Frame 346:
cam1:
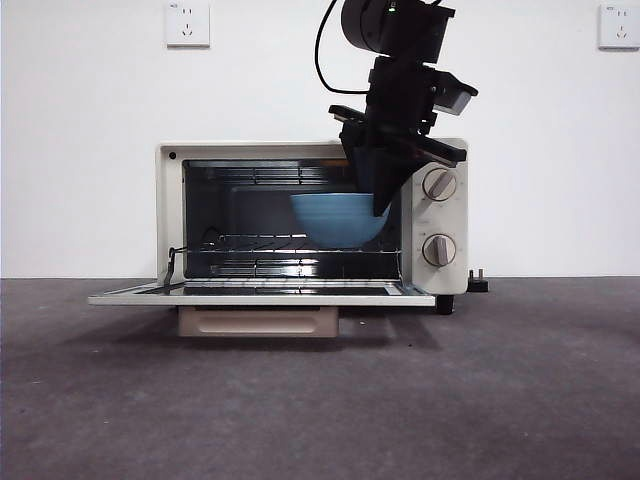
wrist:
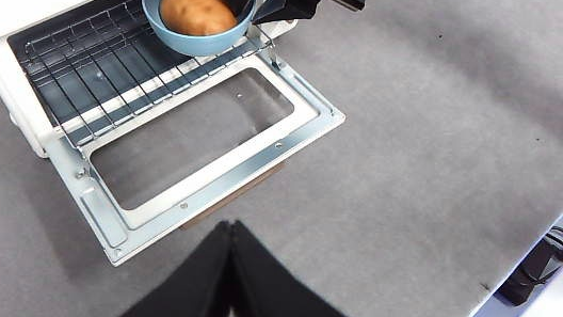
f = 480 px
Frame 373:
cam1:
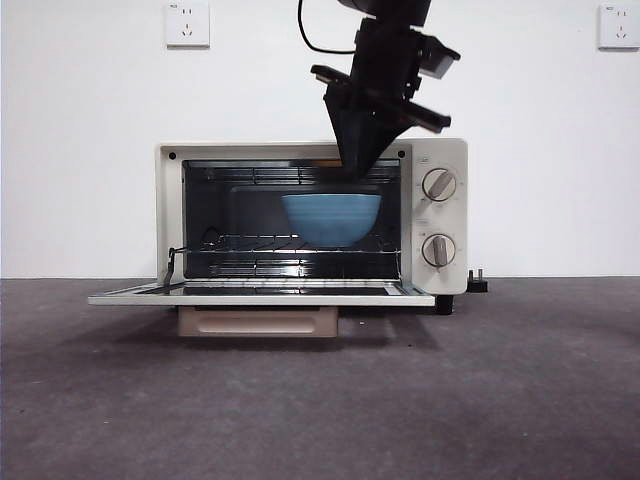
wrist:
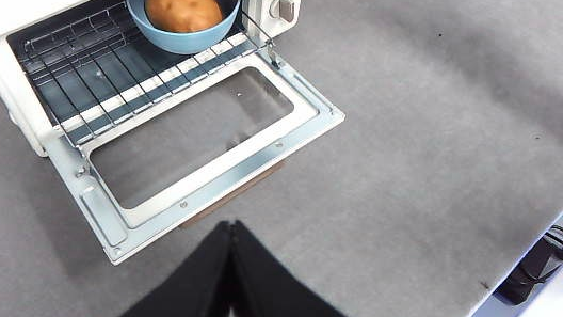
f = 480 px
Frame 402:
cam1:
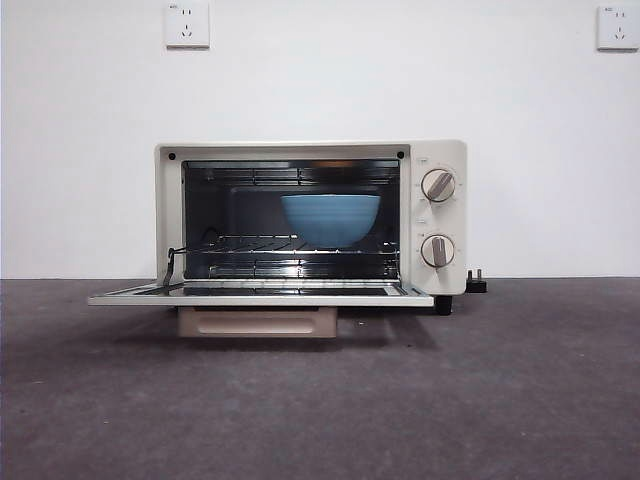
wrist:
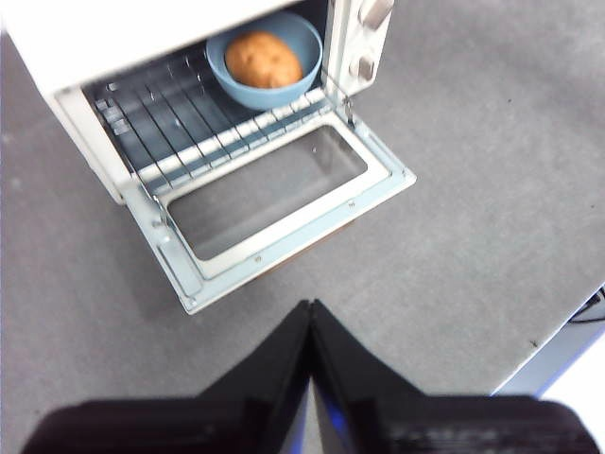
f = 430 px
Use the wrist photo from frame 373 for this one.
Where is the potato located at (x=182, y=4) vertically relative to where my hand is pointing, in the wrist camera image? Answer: Up 0.025 m.
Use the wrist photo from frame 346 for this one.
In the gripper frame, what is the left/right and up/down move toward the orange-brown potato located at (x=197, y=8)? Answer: Left 0.035 m, up 0.022 m.
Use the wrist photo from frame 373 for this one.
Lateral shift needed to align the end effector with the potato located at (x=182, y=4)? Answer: Left 0.051 m.
